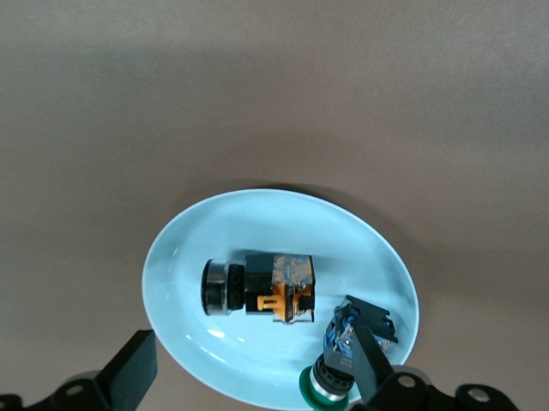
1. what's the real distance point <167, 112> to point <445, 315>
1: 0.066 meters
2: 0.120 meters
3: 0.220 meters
3
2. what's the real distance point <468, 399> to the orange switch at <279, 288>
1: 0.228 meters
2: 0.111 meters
2
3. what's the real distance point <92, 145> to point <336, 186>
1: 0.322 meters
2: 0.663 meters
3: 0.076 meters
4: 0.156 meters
4
